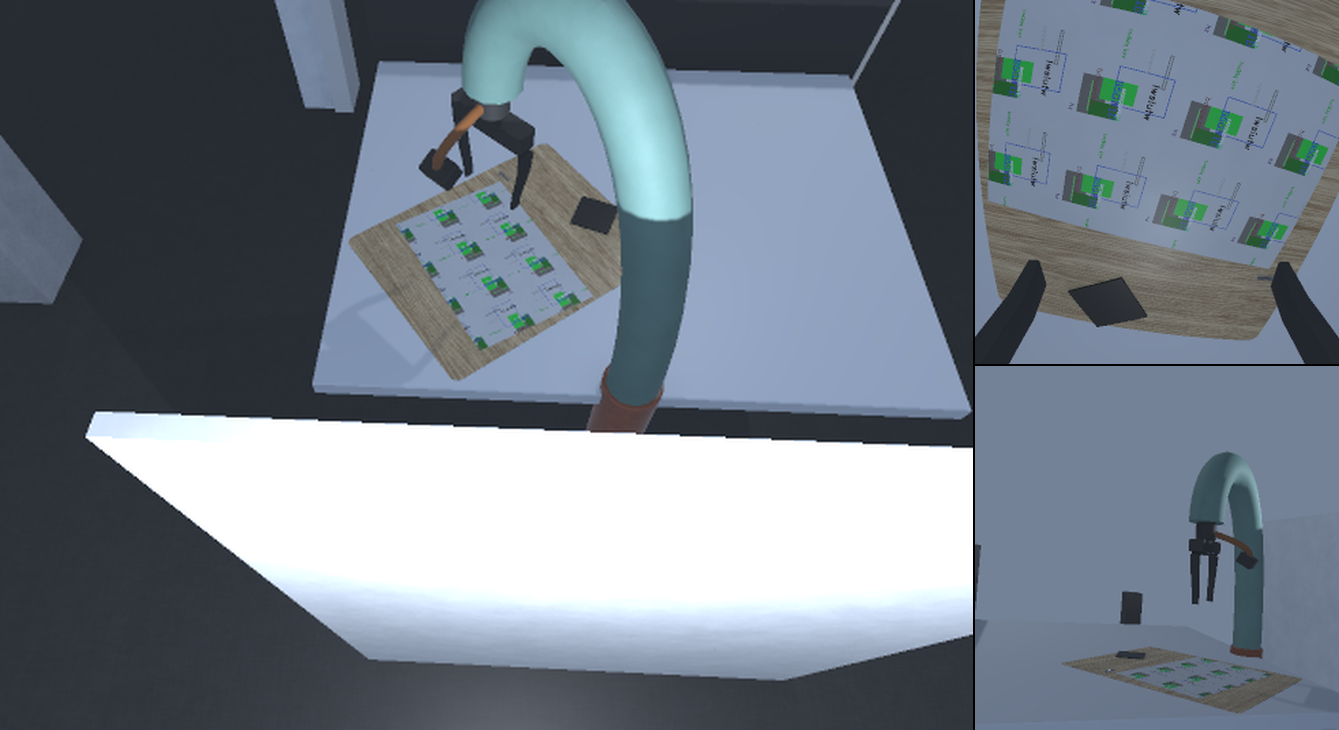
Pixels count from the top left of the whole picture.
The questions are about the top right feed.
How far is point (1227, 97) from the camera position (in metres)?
0.236

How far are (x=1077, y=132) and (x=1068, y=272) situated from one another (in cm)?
15.7

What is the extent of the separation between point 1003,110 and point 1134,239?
0.552ft

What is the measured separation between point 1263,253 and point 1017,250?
0.257 metres

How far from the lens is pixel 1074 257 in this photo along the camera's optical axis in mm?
313

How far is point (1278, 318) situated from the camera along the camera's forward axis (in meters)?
0.355

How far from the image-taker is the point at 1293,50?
0.215 meters

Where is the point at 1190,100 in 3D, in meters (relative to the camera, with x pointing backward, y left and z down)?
(-0.238, -0.026, -0.063)

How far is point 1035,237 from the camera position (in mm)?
304

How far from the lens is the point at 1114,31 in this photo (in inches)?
8.47

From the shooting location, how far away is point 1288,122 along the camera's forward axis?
0.242 m

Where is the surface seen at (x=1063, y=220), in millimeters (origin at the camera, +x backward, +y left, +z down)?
(-292, 89, 36)

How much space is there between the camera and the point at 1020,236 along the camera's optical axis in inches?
11.96
